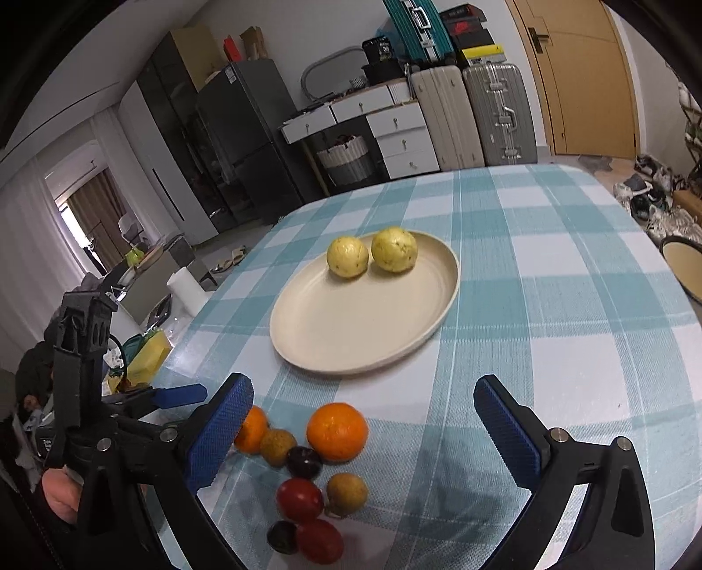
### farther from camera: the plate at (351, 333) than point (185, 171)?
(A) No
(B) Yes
A

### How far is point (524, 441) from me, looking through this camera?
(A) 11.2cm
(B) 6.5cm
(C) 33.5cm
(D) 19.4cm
B

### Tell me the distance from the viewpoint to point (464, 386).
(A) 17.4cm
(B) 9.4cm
A

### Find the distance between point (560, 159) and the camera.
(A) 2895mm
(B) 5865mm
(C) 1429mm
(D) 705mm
C

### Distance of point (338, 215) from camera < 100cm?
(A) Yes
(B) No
A

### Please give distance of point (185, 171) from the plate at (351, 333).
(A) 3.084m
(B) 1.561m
A

